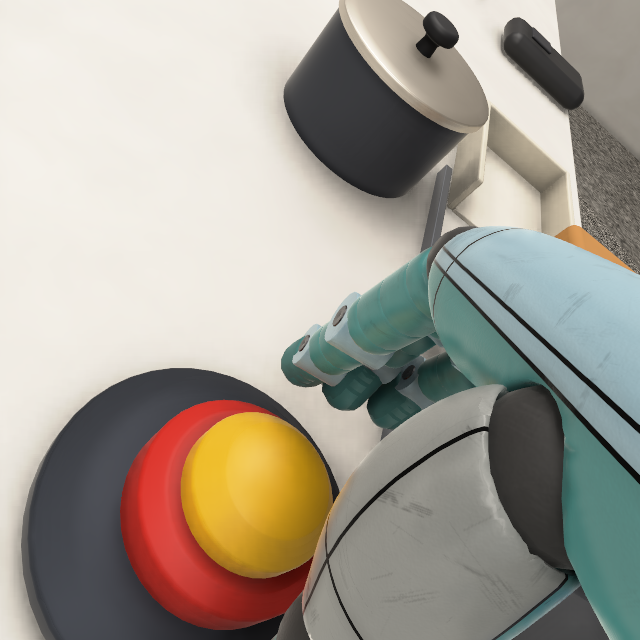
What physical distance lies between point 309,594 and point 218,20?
0.415m

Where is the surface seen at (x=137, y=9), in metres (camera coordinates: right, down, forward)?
(-0.113, -0.191, 0.376)

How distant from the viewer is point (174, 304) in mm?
275

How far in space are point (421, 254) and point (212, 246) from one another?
0.566ft

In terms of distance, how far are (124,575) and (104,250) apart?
14.1 cm

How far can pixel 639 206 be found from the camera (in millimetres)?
3630

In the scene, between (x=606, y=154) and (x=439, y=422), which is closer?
(x=439, y=422)

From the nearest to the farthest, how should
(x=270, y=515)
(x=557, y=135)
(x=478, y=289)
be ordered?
(x=478, y=289) → (x=270, y=515) → (x=557, y=135)

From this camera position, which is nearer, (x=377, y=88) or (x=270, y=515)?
(x=270, y=515)

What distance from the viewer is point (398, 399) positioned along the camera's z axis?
0.236 metres

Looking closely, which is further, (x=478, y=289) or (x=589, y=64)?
(x=589, y=64)

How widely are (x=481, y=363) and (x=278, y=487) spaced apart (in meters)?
0.095

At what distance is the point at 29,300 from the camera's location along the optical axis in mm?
236

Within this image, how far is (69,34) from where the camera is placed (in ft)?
1.076

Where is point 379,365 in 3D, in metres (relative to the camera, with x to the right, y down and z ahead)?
(0.019, 0.014, 0.193)

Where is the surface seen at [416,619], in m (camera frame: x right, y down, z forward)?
(0.014, 0.044, 0.090)

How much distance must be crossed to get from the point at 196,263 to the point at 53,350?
0.283ft

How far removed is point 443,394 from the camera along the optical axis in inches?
8.73

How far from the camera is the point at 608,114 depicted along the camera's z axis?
4.065 meters

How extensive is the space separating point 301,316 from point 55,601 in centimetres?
17.9

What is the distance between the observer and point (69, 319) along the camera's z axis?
241mm

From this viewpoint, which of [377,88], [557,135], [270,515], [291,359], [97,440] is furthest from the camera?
[557,135]

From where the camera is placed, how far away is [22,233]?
24.9 cm
